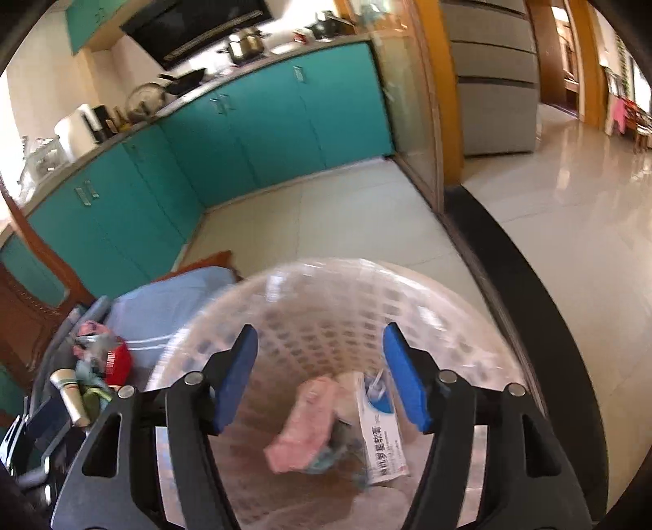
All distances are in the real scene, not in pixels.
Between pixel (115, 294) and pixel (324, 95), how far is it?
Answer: Measured in 3D, the distance from pixel (324, 95) to pixel (115, 294) is 137.1 centimetres.
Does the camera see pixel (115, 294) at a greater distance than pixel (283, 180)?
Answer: no
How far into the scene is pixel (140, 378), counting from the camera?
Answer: The camera is separated from pixel (140, 378) by 23.6 centimetres.
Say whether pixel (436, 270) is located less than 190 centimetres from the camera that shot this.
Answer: yes
